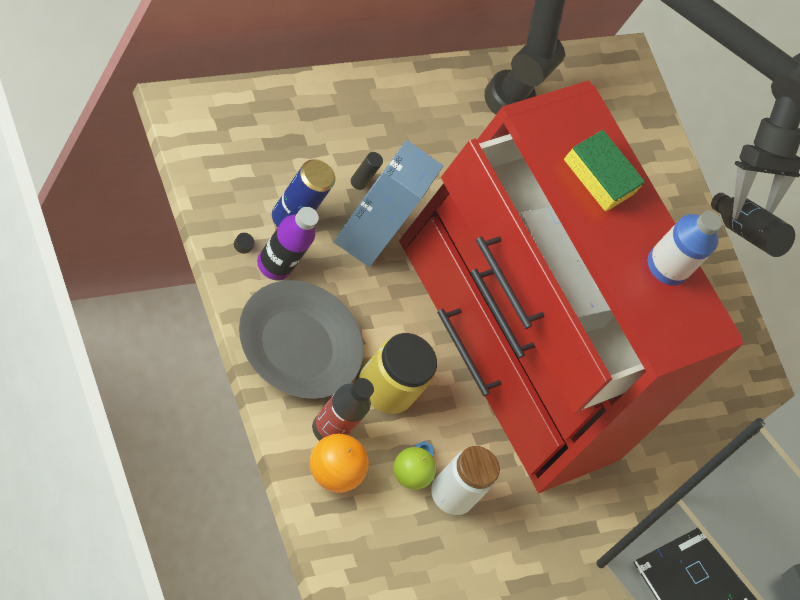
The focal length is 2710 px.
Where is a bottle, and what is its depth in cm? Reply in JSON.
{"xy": [344, 409], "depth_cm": 373.6}
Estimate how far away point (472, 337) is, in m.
3.916
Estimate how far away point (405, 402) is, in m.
3.846
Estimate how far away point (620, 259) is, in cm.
366.7
